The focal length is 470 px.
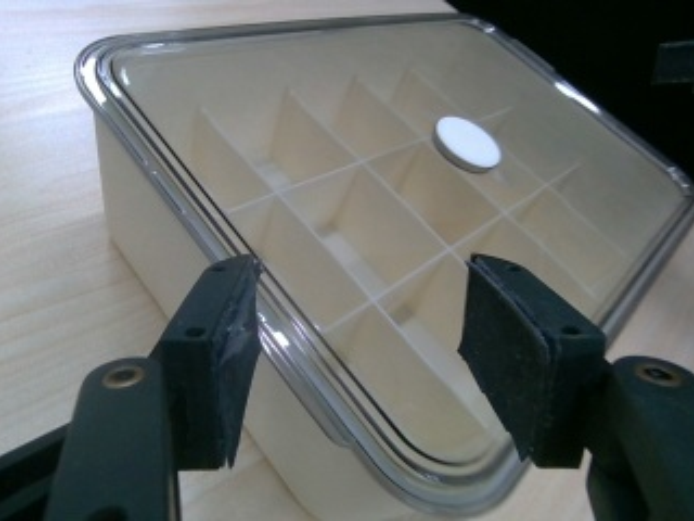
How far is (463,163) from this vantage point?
0.729 feet

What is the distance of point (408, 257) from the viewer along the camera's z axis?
0.793ft

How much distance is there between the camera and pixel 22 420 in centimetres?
16.1

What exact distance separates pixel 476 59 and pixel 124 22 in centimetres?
25.4

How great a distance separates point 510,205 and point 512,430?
0.759ft

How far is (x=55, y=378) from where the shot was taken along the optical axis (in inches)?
6.80

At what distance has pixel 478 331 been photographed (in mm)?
96

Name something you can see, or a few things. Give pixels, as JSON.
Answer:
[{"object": "clear-lidded box", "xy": [367, 250]}]

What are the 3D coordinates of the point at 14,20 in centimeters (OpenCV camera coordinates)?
(-21.2, -15.3, 28.5)

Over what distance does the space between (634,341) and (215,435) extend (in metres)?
0.329

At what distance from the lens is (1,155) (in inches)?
8.73

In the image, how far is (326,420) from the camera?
0.399 ft

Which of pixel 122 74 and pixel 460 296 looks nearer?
pixel 122 74

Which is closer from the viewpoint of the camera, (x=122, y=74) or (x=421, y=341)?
(x=122, y=74)

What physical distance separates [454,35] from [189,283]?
27.7 centimetres

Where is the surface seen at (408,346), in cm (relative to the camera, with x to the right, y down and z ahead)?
(2.4, 3.3, 18.5)

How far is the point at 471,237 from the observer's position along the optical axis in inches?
9.38

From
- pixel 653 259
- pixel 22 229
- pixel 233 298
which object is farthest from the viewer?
pixel 653 259
